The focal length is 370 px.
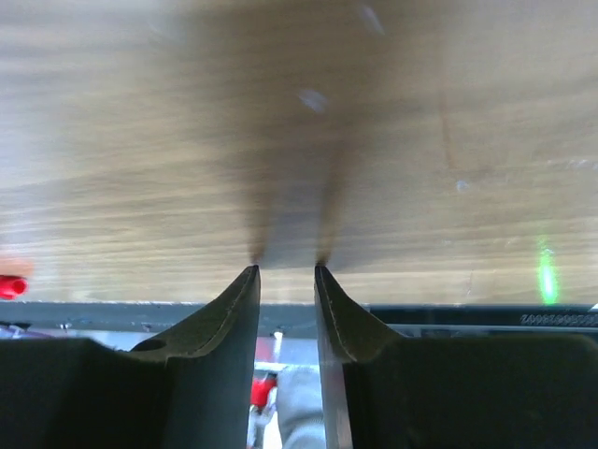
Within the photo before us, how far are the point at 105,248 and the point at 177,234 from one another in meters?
0.044

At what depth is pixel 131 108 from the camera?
7.4 centimetres

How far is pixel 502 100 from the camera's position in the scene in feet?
0.210

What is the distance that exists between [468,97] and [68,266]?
196 mm

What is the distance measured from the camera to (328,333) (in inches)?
3.28

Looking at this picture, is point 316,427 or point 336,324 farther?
point 316,427

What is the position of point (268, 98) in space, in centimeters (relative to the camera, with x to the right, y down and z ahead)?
(-0.6, -2.4, 6.9)

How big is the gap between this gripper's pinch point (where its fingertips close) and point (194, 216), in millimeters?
48

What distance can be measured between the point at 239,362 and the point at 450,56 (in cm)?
8.6

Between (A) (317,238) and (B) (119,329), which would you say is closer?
(A) (317,238)

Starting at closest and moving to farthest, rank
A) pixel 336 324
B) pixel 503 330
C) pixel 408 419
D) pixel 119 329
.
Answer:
pixel 408 419 < pixel 336 324 < pixel 503 330 < pixel 119 329

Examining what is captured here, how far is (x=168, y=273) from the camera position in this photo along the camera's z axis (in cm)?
18.2

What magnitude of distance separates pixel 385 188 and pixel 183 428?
6.8 centimetres

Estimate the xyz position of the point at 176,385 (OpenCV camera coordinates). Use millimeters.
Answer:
(-18, 23, 52)

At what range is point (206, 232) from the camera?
0.424 ft

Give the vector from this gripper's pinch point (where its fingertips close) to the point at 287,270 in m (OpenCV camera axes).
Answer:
(0.000, 0.000, 0.012)

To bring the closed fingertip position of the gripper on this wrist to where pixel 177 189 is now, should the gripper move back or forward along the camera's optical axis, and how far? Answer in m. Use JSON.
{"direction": "back", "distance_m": 0.046}

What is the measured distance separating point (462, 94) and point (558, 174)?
0.037 meters

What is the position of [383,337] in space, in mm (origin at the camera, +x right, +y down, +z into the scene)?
(17, 24, 78)

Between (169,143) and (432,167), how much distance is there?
0.060 metres

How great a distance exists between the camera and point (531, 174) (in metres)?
0.083

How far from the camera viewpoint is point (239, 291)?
11.4 centimetres

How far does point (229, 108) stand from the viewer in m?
0.072

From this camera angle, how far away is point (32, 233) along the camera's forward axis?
0.478ft

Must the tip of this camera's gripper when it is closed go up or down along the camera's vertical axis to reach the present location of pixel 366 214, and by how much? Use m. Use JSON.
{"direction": "up", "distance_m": 0.023}

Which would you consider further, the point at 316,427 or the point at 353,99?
the point at 316,427

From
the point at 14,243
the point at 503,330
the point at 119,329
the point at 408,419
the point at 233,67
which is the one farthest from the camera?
the point at 119,329
